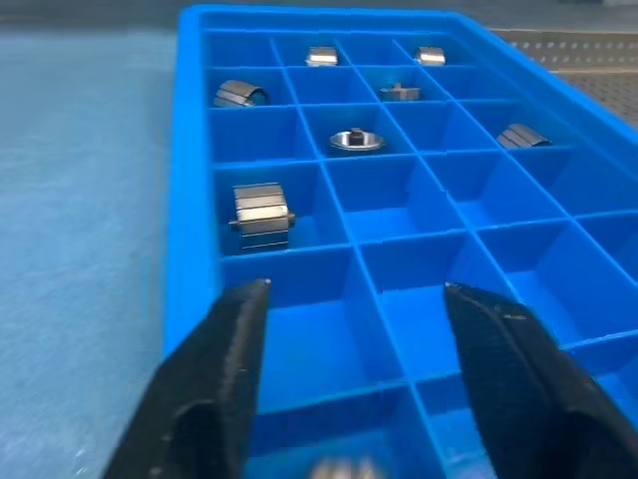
### Say which is nearer to the lens: the spot at pixel (x=152, y=219) or the spot at pixel (x=587, y=76).
the spot at pixel (x=152, y=219)

### Need depth of the spot at pixel (x=143, y=108) from the camera.
272 mm

### How far is the spot at pixel (x=473, y=241) to the spot at pixel (x=152, y=219)?
153 mm

### How far into the scene is the spot at pixel (x=42, y=133), counting from the camera?
243 mm

### I'm wondering how far the spot at pixel (x=143, y=108) is from the spot at pixel (x=42, y=133).
63 mm

